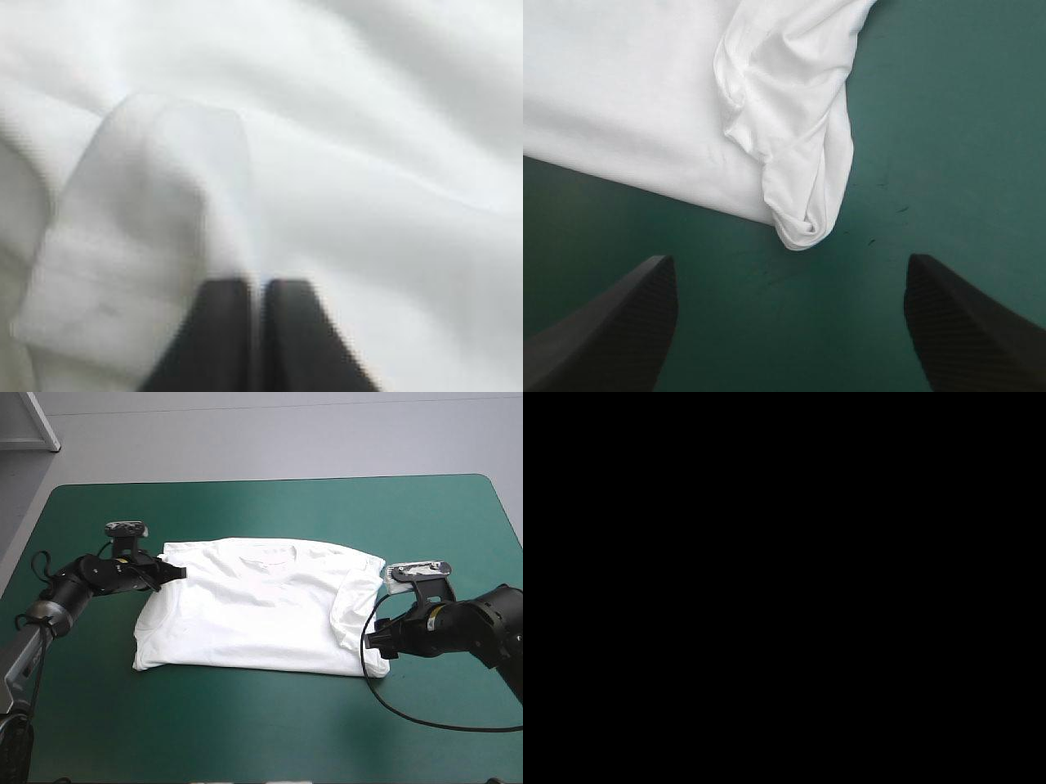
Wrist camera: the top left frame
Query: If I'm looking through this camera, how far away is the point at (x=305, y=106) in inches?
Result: roughly 10.2 inches
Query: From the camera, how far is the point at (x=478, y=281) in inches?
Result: roughly 9.9 inches
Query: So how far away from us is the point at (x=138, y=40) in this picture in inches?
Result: roughly 9.8 inches
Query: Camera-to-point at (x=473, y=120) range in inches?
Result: roughly 10.7 inches
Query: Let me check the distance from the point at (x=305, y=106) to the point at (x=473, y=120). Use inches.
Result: roughly 2.2 inches
